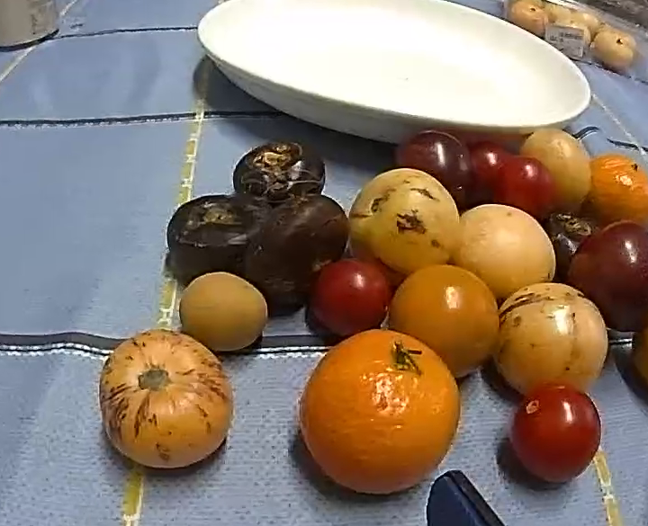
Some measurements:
**Is there an empty white oval dish in this image? Reply YES or NO.**
YES

**From the camera, how far is the surface at 198,239?**
200mm

**Distance of the surface at 543,146 from camera < 400mm? Reply YES or NO.**
YES

**Locate a striped yellow fruit with one point.**
165,396

**Where in the image do you see a red tomato, and how far from the camera (in millimetres)?**
556,432, 151mm

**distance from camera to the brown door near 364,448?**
not in the image

